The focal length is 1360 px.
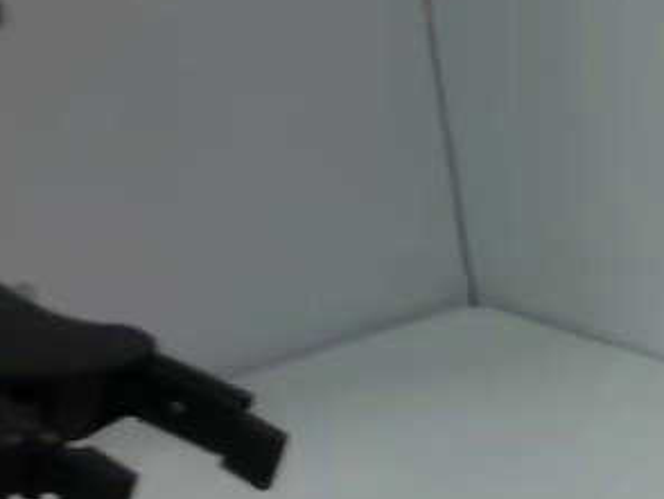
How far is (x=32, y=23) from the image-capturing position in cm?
81.9

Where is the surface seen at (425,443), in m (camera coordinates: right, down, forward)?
(0.049, 0.103, 0.721)

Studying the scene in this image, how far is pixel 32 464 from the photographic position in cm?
41.1

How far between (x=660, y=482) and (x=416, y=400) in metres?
0.206

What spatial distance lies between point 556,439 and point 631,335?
12.3 cm

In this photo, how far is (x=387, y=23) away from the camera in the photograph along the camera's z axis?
35.55 inches

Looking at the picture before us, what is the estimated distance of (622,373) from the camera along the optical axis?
0.764 meters

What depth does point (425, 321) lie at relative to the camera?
0.947 meters

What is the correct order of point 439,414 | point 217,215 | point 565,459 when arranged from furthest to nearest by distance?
point 217,215
point 439,414
point 565,459

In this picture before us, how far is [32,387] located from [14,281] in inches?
16.78

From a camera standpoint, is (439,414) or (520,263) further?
(520,263)

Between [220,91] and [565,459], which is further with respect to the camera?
[220,91]

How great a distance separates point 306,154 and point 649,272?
0.252 meters

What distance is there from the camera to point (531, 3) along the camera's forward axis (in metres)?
0.789

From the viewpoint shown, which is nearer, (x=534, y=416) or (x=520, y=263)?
(x=534, y=416)

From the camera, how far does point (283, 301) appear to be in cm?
90.6

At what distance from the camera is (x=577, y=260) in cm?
81.9

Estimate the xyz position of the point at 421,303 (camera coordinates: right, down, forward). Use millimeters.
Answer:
(62, 38, 950)

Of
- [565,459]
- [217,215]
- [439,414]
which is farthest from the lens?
[217,215]

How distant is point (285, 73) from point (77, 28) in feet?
0.430

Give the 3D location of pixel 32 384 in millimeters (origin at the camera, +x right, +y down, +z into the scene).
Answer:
(-88, 40, 422)

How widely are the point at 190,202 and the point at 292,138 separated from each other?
7.7cm

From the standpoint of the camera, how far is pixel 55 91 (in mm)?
830
